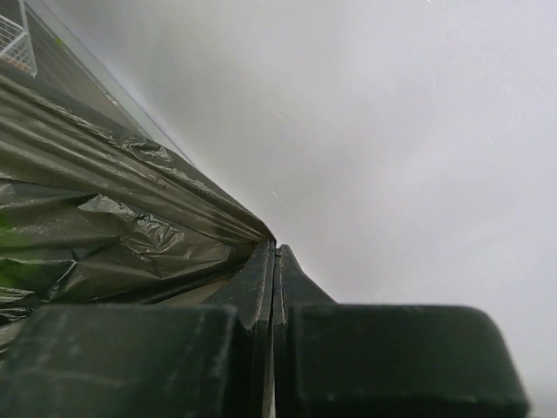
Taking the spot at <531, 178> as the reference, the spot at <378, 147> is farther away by 7.0 centimeters.
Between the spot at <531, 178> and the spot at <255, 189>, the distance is 34.1 centimeters.
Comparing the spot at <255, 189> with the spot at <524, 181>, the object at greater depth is the spot at <255, 189>.
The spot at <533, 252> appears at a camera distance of 31.2 centimeters.
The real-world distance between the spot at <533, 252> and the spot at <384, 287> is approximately 19.8 centimeters.
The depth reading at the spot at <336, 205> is 43.5 centimeters.
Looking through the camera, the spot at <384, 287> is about 47.4 centimeters away.
